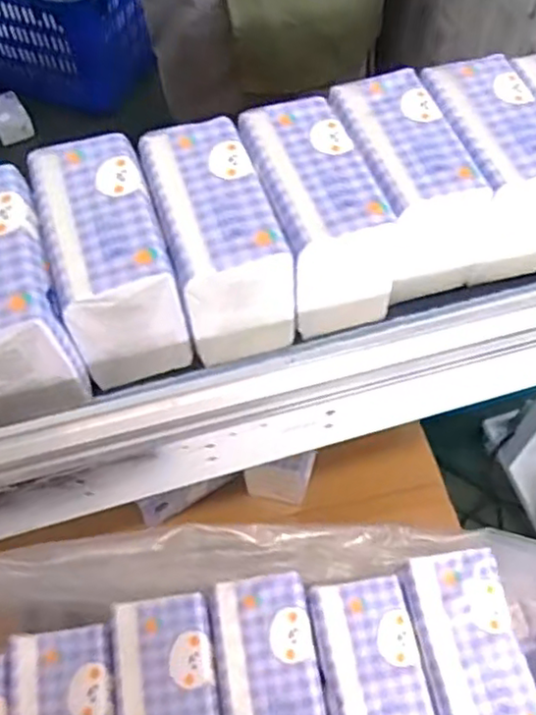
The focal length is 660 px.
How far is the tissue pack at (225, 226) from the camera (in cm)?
40.8
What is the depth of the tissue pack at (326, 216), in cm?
42.1
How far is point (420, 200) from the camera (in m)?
0.396
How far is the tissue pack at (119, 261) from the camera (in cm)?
39.6
